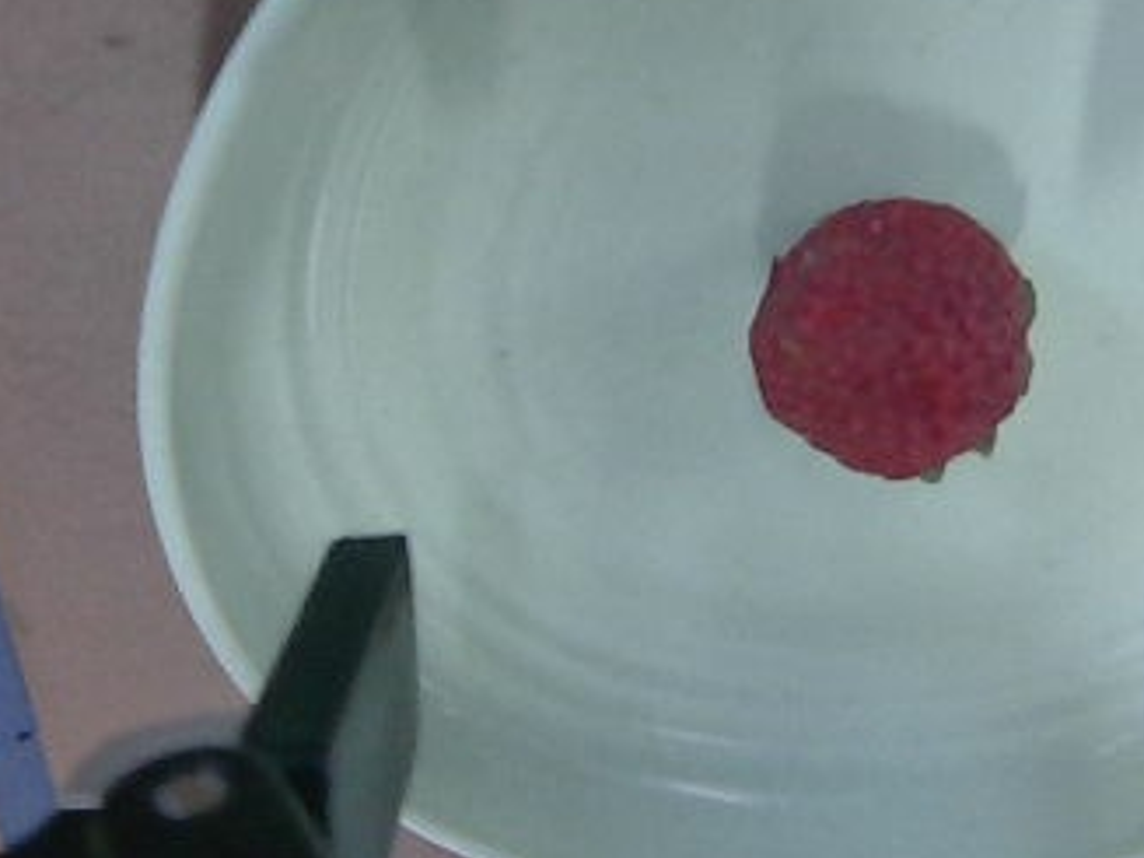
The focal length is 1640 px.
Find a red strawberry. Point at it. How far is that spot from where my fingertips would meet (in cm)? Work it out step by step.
Where the fingertips would meet: pixel (785, 594), depth ≈ 15.9 cm
Red strawberry: pixel (893, 313), depth ≈ 18.9 cm
Ahead = object depth - fingertip depth = 18.9 - 15.9 = 3.0 cm
Right of the fingertips ≈ 1.5 cm
Down from the fingertips ≈ -2.5 cm
Straight-line distance = sqrt(ahead^2 + right^2 + down^2) = sqrt(3.0^2 + 1.5^2 + (-2.5)^2) = 4.2 cm
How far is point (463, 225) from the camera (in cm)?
17.8
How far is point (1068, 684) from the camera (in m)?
0.240
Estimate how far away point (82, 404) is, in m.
0.198
